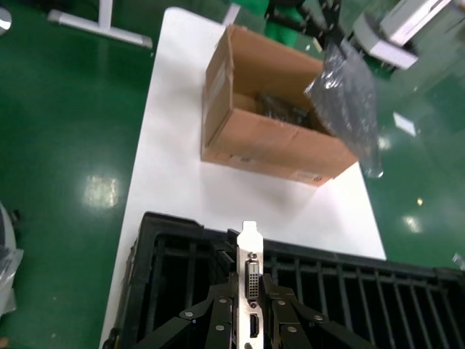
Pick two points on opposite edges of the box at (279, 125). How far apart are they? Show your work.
Physical size ≈ 28.9 cm
Endpoints: (269, 174), (295, 50)
Size in pixels = √((295 - 269)² + (174 - 50)²) = 127 px
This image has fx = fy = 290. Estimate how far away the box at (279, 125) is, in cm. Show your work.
Distance = focal length · physical size / size in pixels = 290 · 28.9 / 127 = 66.0 cm
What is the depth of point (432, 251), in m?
1.947
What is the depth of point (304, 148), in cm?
56.0
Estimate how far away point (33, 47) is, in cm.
140.7
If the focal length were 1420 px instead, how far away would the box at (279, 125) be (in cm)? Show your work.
Distance = focal length · physical size / size in pixels = 1420 · 28.9 / 127 = 323.1 cm
